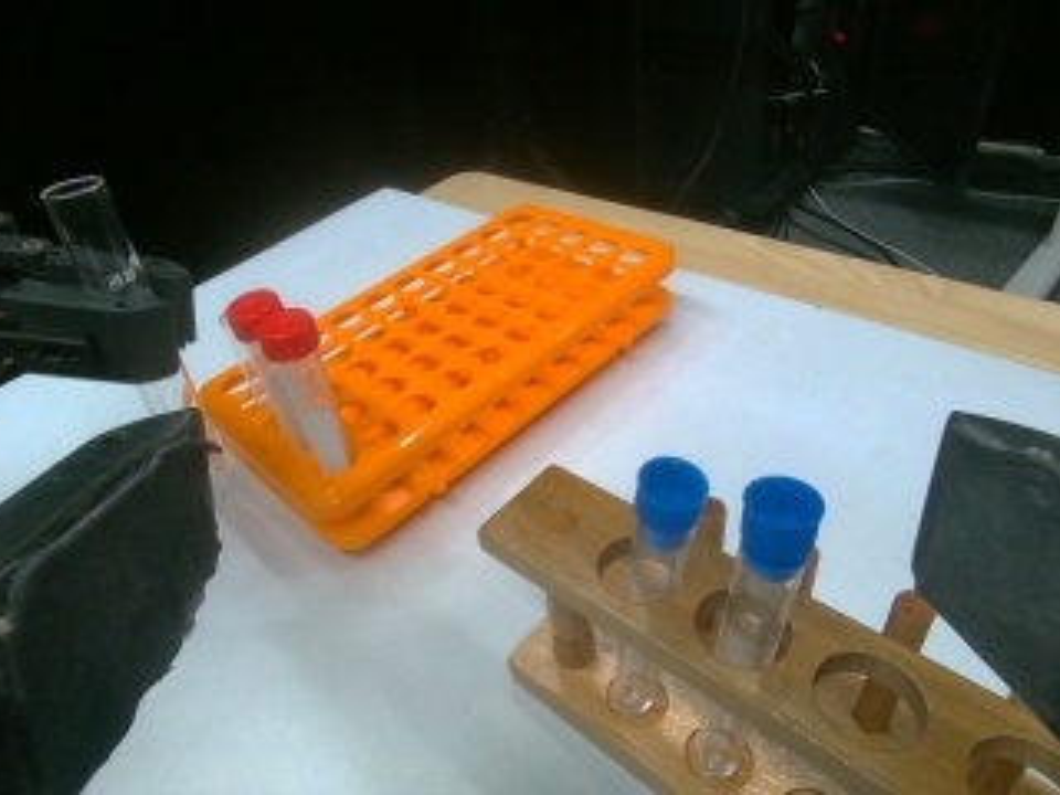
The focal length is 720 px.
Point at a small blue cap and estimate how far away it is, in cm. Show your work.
Position in the image: (786, 505)
Edges: (783, 478), (783, 578)
Apparent span = 578 − 478 = 100 px
Actual span ≈ 2.1 cm
Depth = focal length × actual span ÷ apparent span = 720 × 2.1 ÷ 100 = 15.1 cm
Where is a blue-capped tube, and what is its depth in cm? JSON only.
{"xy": [674, 488], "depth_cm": 16.5}
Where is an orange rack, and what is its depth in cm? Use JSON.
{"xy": [468, 339], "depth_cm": 36.1}
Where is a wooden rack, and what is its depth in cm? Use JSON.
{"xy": [869, 720], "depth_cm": 16.0}
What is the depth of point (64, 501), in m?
0.065
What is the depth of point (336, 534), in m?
0.304
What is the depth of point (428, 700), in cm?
26.3
